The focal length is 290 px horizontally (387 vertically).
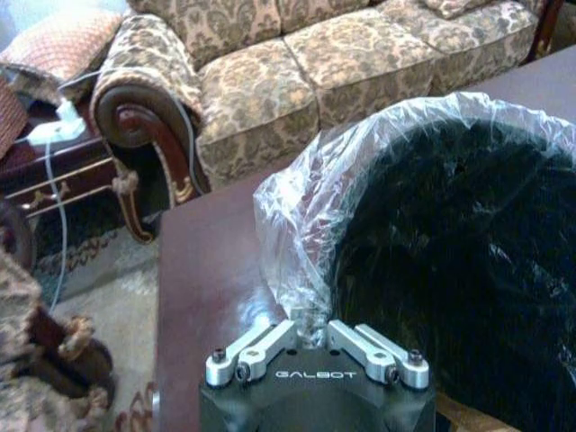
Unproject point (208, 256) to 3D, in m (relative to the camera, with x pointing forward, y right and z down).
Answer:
(0.739, -0.211, 0.069)

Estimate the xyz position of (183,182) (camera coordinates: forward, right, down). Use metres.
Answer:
(1.311, -0.487, -0.125)

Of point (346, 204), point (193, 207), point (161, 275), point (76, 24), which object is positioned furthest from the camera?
point (76, 24)

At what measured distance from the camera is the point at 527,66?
100.4 cm

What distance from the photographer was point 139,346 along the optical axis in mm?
1227

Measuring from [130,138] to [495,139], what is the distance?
1.222m

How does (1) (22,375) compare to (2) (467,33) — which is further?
(2) (467,33)

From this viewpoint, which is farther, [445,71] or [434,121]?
[445,71]

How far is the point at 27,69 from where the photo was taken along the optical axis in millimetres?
1283

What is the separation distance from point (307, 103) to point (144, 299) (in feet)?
3.290

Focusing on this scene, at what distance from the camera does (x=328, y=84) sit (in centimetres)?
125.4

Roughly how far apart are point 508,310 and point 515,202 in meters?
0.082

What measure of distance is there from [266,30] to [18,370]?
148.1 cm

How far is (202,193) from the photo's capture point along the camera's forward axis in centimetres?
136.0

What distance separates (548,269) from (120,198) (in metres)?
1.489

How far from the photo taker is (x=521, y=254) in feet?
0.898

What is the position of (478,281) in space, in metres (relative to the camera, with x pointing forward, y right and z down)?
(0.300, 0.192, 0.048)

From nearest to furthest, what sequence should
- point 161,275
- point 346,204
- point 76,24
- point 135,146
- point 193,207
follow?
point 346,204 < point 161,275 < point 193,207 < point 135,146 < point 76,24

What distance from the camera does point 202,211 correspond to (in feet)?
2.767

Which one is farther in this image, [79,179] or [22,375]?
[79,179]

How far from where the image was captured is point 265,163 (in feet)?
4.326

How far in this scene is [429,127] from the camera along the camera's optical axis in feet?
0.777

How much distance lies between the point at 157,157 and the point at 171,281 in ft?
2.513
